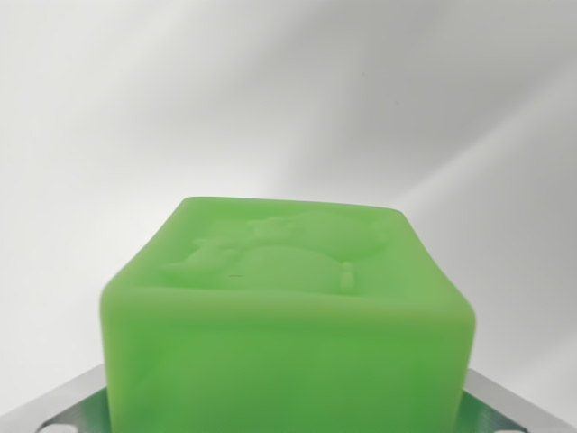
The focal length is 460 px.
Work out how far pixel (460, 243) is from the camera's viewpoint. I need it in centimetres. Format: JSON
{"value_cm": 23.1}
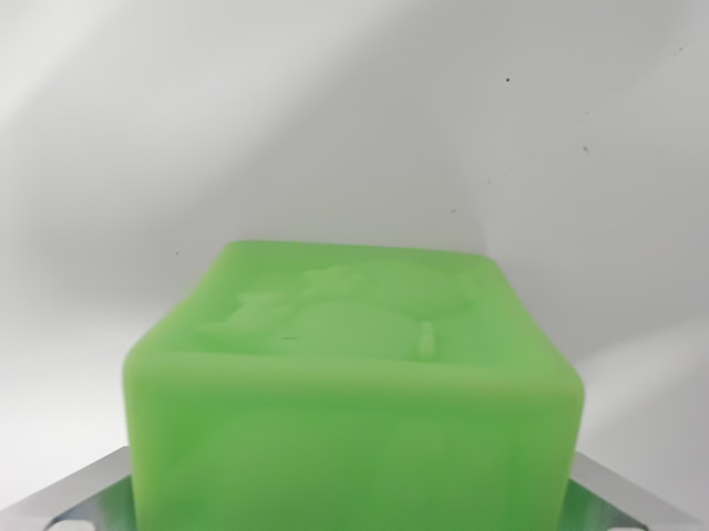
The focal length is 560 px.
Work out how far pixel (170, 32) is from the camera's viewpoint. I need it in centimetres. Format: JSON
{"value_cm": 10.1}
